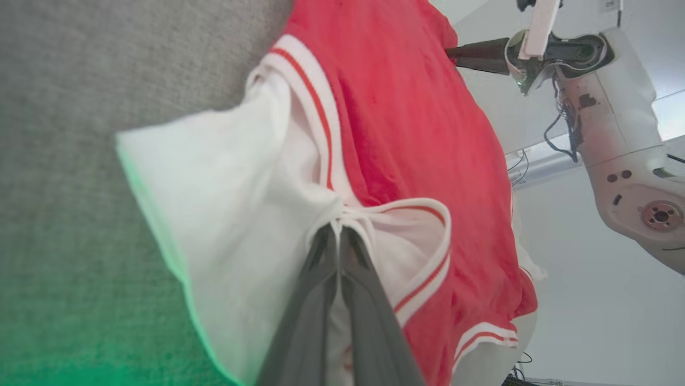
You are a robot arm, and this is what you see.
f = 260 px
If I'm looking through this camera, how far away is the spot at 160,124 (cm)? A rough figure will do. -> ~7cm.
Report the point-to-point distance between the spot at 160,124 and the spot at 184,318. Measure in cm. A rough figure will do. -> ~5cm.
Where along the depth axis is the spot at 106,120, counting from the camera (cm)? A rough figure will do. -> ~6cm.
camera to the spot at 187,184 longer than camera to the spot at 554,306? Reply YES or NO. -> NO.
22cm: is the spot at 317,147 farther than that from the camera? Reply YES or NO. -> NO.
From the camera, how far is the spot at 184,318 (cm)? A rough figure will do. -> ~6cm.
